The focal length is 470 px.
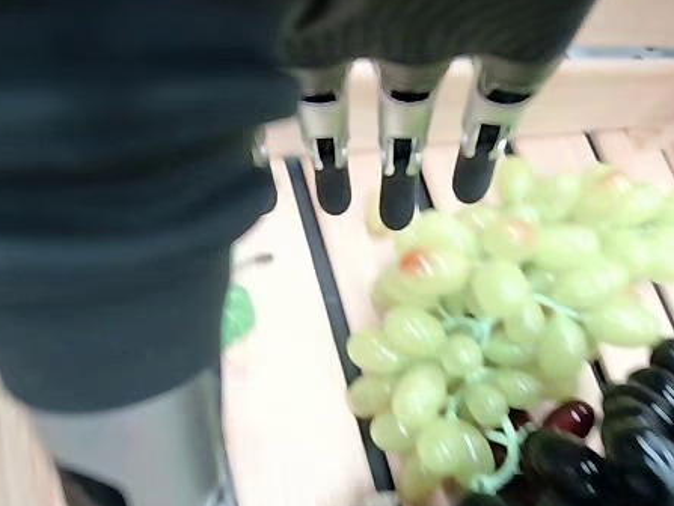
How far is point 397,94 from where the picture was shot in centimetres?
13.2

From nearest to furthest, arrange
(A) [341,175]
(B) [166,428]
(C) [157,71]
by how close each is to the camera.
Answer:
(C) [157,71] → (B) [166,428] → (A) [341,175]

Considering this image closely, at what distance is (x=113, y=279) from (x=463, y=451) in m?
0.16

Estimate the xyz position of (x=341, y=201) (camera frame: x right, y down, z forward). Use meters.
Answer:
(0.002, -0.017, 0.165)

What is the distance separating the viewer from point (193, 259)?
0.06 m

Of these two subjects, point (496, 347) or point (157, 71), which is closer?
point (157, 71)

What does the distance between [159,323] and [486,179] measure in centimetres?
12.4

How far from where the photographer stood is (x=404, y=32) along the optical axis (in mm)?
73

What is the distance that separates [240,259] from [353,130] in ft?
0.31

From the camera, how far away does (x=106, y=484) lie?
0.233 ft

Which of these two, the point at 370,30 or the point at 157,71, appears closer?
the point at 157,71

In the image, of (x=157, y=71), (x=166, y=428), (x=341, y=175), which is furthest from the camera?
(x=341, y=175)

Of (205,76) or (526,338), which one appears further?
(526,338)

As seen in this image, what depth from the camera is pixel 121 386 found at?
64 millimetres

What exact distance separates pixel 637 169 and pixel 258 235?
25.6 centimetres

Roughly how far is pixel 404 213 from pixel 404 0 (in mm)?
102

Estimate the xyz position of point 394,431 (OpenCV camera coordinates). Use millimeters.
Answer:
(24, 75, 193)

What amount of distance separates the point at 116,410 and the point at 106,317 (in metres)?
0.02

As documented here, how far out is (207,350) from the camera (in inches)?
2.70

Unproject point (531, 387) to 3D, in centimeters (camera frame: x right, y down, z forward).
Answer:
(8.4, 5.8, 20.0)

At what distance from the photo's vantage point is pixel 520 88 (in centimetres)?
11.4

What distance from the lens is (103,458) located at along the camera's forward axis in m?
0.07

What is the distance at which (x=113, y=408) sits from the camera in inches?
2.58
